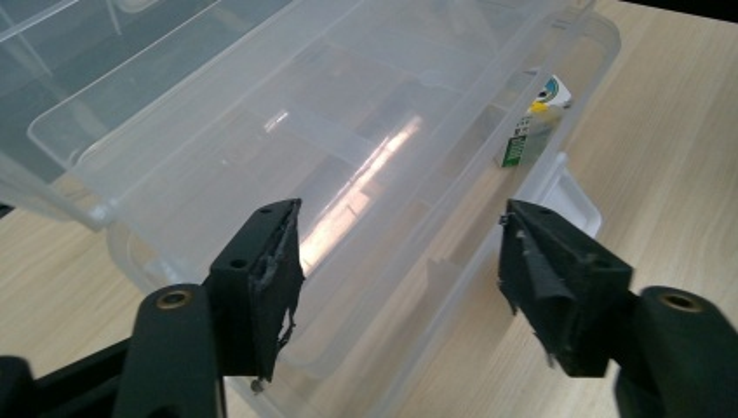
At what distance from the camera does the point at 629,218 appear, in cm? No need to be exact. -> Around 29 cm.
Estimate depth: the point at 594,122. Measure in cm. No need to be exact. -> I'd say 35 cm.
Quick check: how far is the point at 721,222 from the point at 643,363, in cm? No need to be exact. -> My estimate is 30 cm.
Where along the depth axis is the point at 105,345, counting from the camera, in cm? No need to be exact. -> Estimated at 28 cm.
what depth is the point at 643,363 at
Measure in cm. No need to be exact. -> Estimated at 6 cm.
What is the depth value of the point at 721,222, in cm? No need to be exact. -> That's 28 cm.
Of the two, the point at 214,302 and the point at 336,361, which is closest to the camera? -> The point at 214,302 is nearer the lens.
